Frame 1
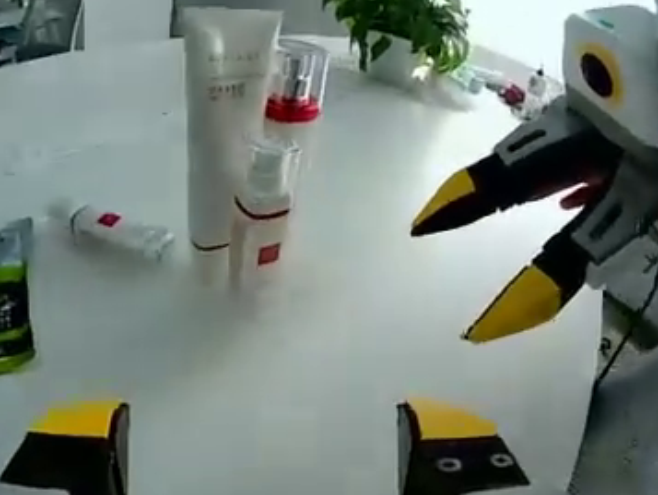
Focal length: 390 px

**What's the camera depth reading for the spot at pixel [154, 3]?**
2235 mm

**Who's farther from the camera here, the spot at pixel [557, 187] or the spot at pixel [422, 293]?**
The spot at pixel [422, 293]

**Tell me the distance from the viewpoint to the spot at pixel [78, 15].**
1369 mm

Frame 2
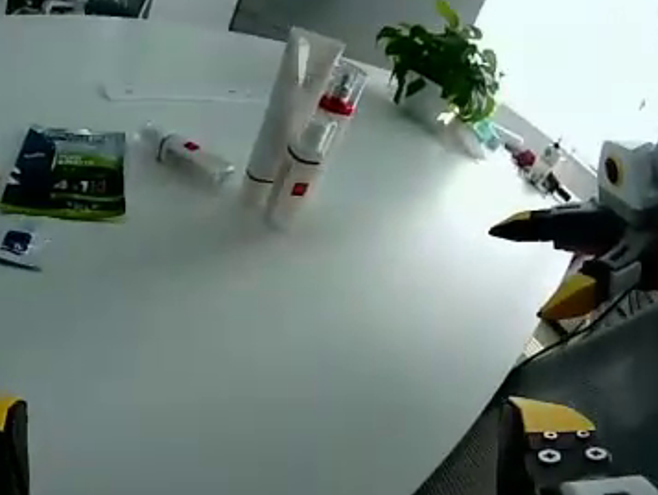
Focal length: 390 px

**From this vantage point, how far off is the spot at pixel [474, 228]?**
624 mm

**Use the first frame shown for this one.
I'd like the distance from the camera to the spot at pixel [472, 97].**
1094 mm

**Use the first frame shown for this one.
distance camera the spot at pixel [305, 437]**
199 mm

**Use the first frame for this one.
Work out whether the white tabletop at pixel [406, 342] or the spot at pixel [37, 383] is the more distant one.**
The white tabletop at pixel [406, 342]

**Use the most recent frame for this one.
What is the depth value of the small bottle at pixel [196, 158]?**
379 mm

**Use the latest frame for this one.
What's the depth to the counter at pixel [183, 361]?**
234 mm

